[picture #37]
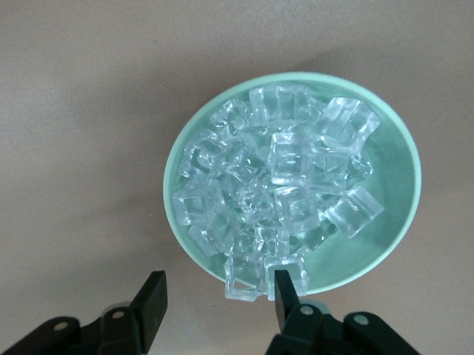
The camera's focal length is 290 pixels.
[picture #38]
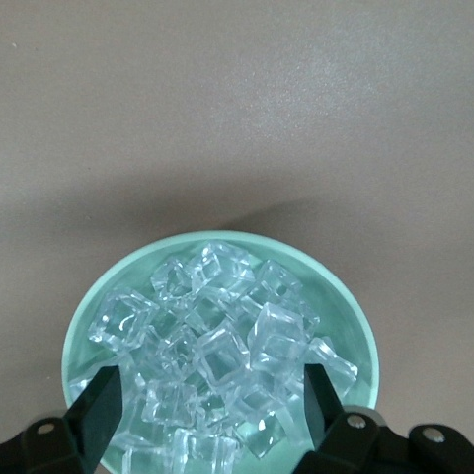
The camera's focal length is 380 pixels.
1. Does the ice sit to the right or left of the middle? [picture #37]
right
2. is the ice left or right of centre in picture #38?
left
